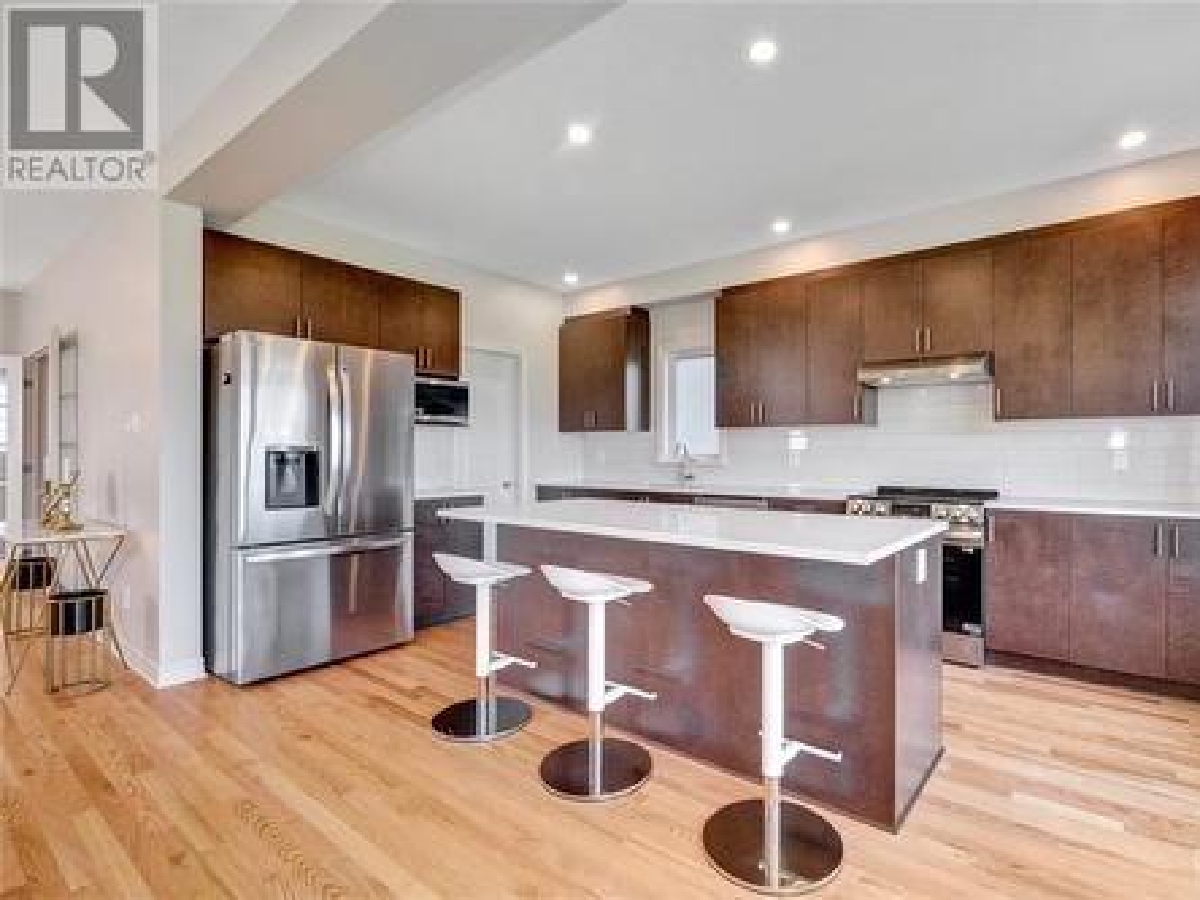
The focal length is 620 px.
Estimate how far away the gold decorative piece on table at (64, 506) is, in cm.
365.8
